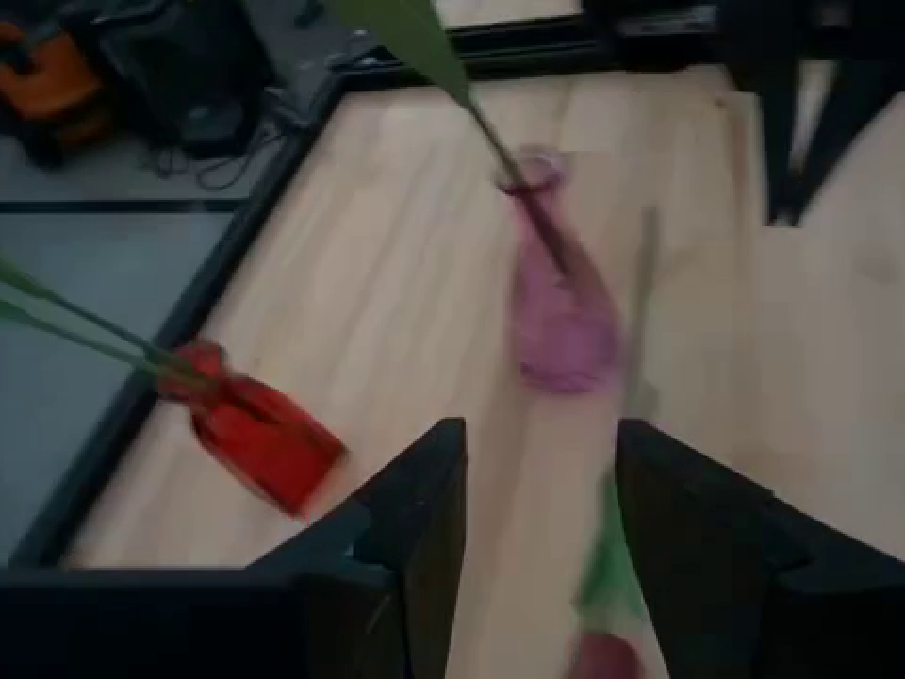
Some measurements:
For a robot that picked up the vase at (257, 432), which way would it carry it to reach the broad leaf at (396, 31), left or right in the frame? right
Picture-wise, does getting the broad leaf to the vase require moving it down or up? down
